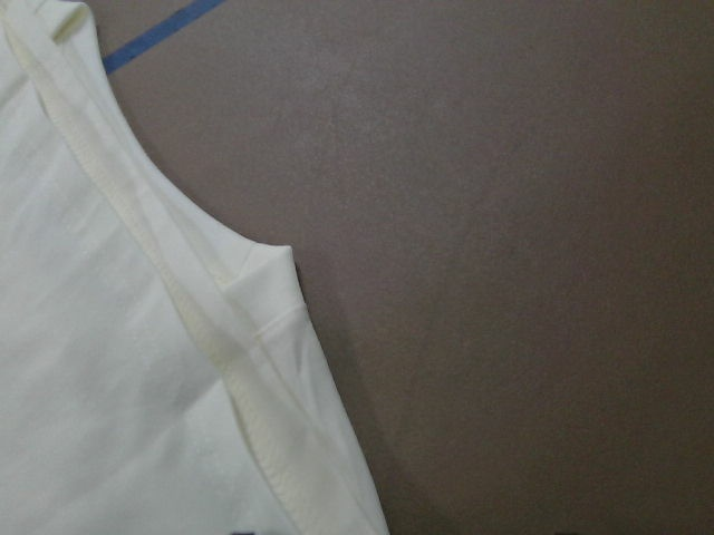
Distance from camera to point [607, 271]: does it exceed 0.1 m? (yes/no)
yes
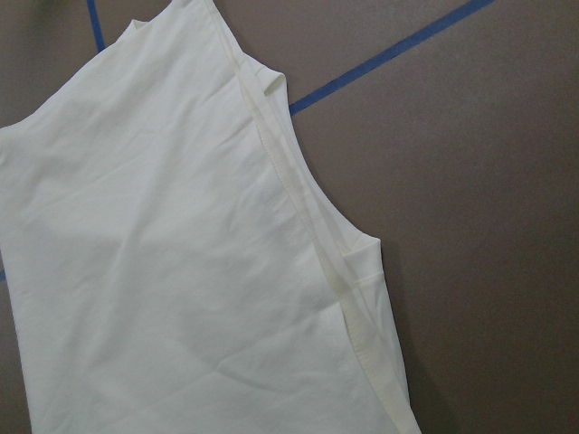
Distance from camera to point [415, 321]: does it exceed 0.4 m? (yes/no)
no
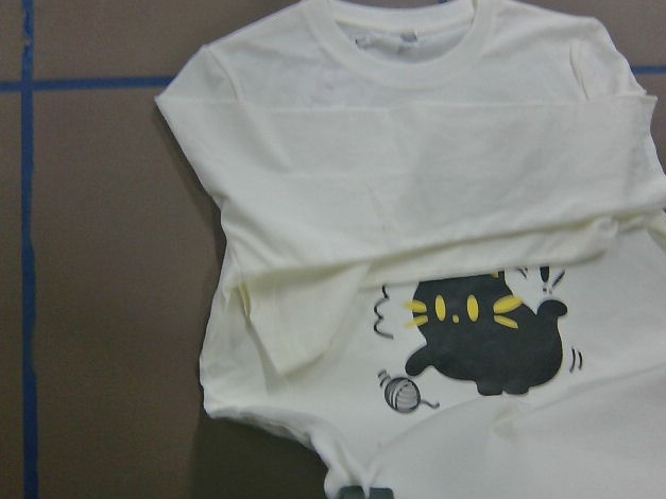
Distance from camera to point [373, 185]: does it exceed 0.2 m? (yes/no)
yes
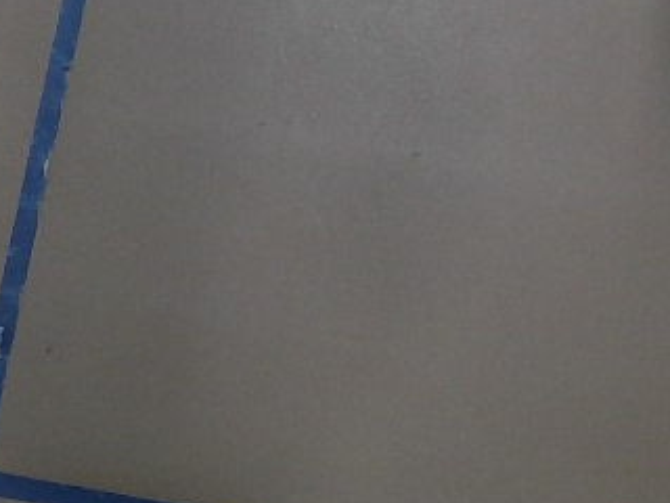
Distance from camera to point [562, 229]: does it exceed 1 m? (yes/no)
no
